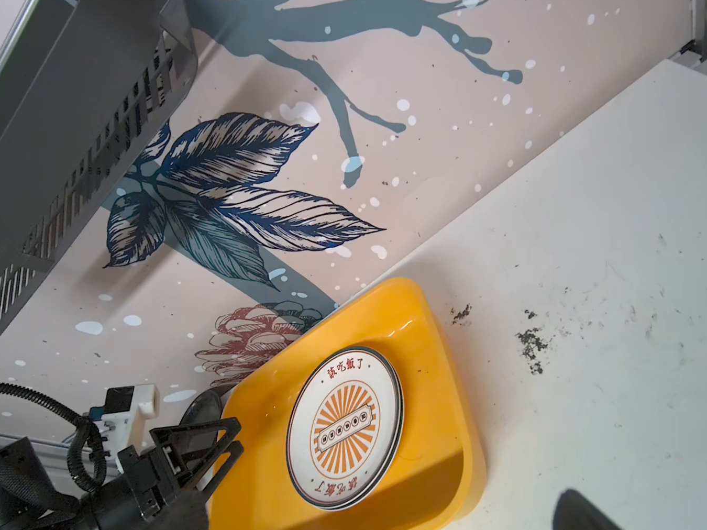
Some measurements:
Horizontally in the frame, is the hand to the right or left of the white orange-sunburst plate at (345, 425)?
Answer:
Right.
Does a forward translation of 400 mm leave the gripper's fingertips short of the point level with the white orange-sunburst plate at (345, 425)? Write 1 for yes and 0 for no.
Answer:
0
